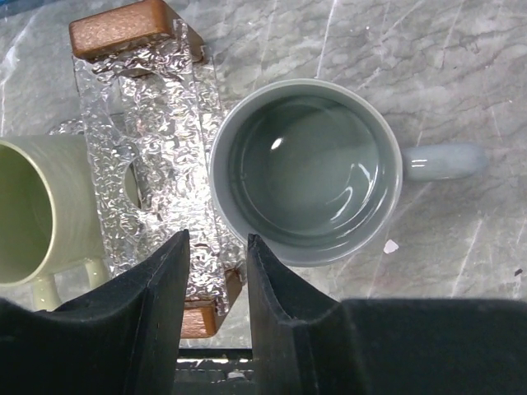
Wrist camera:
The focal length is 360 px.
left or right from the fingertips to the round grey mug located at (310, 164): right
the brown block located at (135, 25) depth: 19 centimetres
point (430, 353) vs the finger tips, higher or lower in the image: lower
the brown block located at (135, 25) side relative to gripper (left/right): left
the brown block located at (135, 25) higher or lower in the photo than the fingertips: higher
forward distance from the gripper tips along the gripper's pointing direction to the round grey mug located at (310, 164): 10 centimetres
